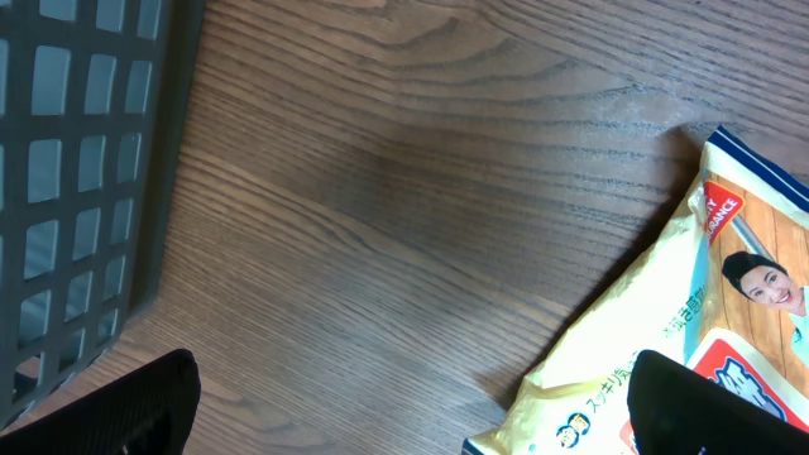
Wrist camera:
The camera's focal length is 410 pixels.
hand lateral shift for the snack bag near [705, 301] = right 0.135 metres
the snack bag forward offset from the gripper tips along the approach axis = 0.079 metres
